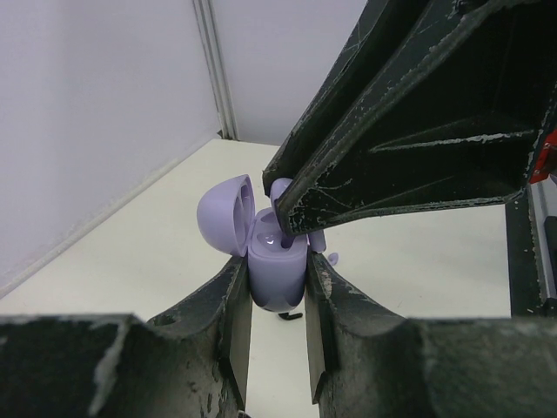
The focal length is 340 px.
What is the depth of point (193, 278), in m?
0.522
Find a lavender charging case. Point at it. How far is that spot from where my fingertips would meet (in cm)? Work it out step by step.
Where the fingertips would meet: pixel (278, 252), depth ~ 14.9 cm
Lavender charging case: pixel (231, 226), depth ~ 10.8 cm
Forward = object depth - fingertip depth = 10.8 - 14.9 = -4.1 cm
Right of the fingertips ~ -1.4 cm
Down from the fingertips ~ -1.3 cm
Straight-line distance = sqrt(forward**2 + right**2 + down**2) = sqrt((-4.1)**2 + (-1.4)**2 + (-1.3)**2) = 4.5 cm
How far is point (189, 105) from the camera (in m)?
0.845
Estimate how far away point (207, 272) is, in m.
0.529
